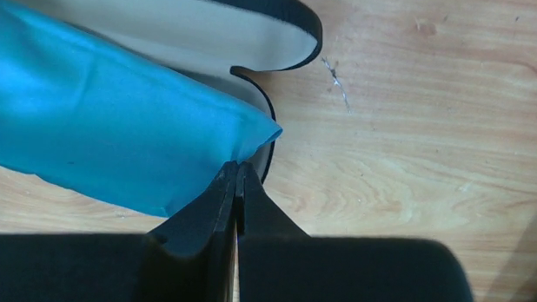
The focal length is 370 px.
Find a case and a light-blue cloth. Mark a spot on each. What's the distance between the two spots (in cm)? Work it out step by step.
Case: pixel (177, 8), depth ≈ 13.8 cm
Light-blue cloth: pixel (77, 114), depth ≈ 14.4 cm
Gap across the image ≈ 5.6 cm
Depth gap = 14.4 − 13.8 = 0.6 cm
Straight-line distance = √(gap across the image² + depth gap²) = √(5.6² + 0.6²) = 5.6 cm
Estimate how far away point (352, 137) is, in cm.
17.8
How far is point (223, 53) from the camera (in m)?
0.150
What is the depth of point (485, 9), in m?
0.153
